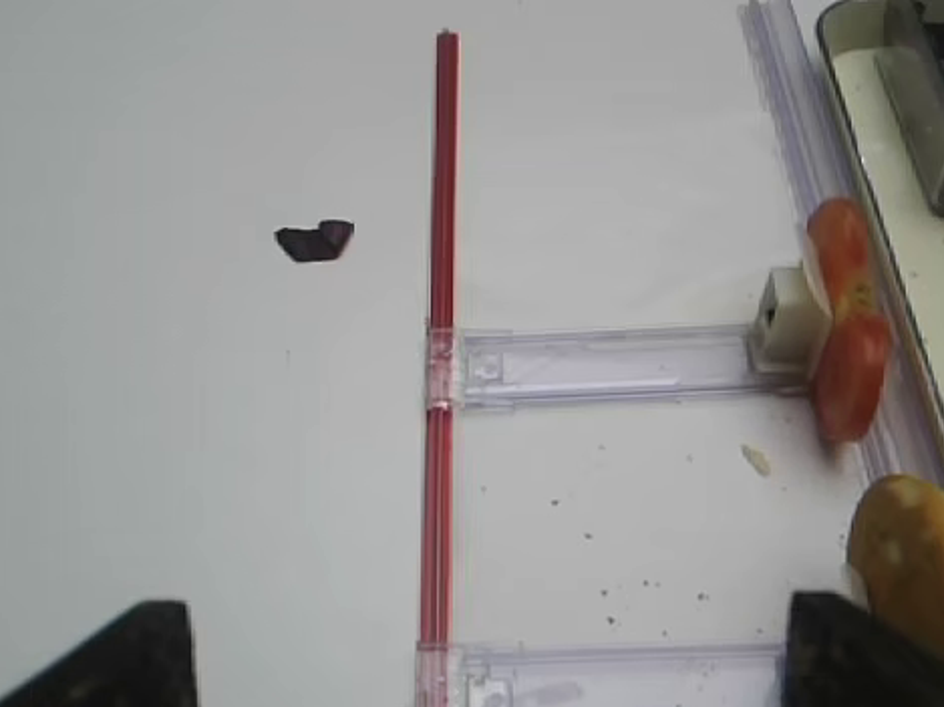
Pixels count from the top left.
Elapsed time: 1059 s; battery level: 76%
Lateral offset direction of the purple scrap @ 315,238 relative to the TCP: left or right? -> Left
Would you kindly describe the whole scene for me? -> A pale, smooth surface has a long red strip running up its middle, with clear plastic rails joining it from the right. A small dark purple scrap lies to the left of the strip, and small crumbs are scattered to the right. Along the right side are a whitish block, a rounded red-orange object, a brownish-orange object and part of a pale tray, while dark blurry shapes show in the bottom corners.
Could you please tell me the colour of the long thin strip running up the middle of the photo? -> Red.
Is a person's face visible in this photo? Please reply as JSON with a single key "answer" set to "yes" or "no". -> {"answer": "no"}
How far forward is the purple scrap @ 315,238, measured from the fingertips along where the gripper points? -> About 35.7 cm
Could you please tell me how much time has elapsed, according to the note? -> The elapsed time is 1059 s.
